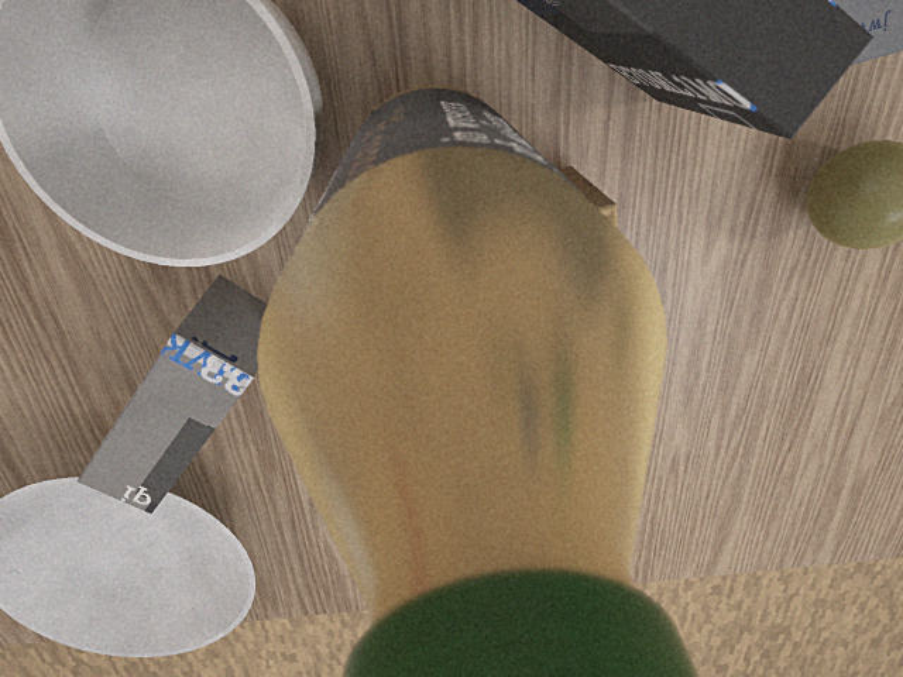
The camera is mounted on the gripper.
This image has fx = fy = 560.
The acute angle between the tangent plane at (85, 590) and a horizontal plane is 41 deg.
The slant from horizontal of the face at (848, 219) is 52 deg.
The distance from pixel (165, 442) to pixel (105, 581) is 0.150 m.
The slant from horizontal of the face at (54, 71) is 83 deg.
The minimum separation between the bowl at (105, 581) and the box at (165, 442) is 0.006 m.
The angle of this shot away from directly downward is 29 deg.
